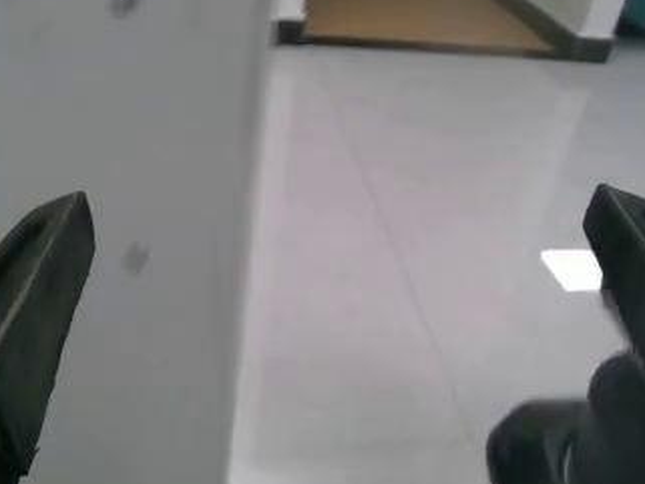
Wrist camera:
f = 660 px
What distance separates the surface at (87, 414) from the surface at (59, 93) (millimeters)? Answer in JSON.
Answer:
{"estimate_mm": 269}
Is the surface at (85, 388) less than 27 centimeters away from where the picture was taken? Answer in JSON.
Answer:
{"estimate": false}
